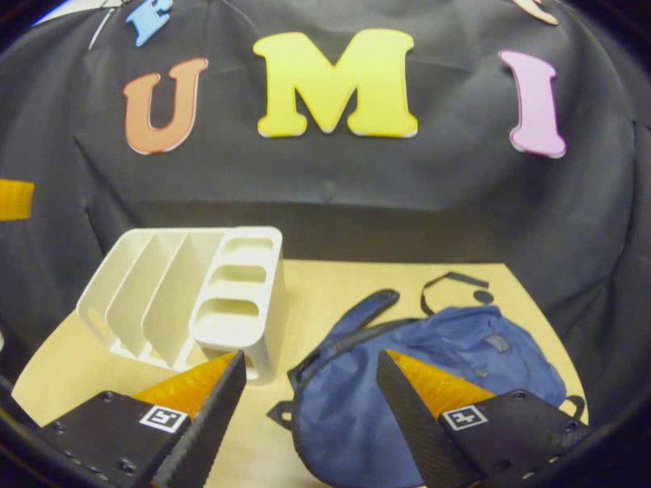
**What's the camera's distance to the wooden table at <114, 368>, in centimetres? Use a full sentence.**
The distance between the lens and the wooden table at <114, 368> is 35.6 centimeters.

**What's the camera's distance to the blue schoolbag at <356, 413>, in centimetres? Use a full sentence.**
The distance between the lens and the blue schoolbag at <356, 413> is 29.1 centimeters.

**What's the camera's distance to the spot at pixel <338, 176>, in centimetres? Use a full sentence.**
The distance between the lens and the spot at pixel <338, 176> is 60.9 centimeters.

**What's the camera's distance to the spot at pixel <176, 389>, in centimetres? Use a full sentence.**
The distance between the lens and the spot at pixel <176, 389> is 8.3 centimeters.

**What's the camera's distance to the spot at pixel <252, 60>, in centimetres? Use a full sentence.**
The distance between the lens and the spot at pixel <252, 60> is 49.4 centimeters.

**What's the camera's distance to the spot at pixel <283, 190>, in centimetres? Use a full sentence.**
The distance between the lens and the spot at pixel <283, 190> is 64.5 centimeters.

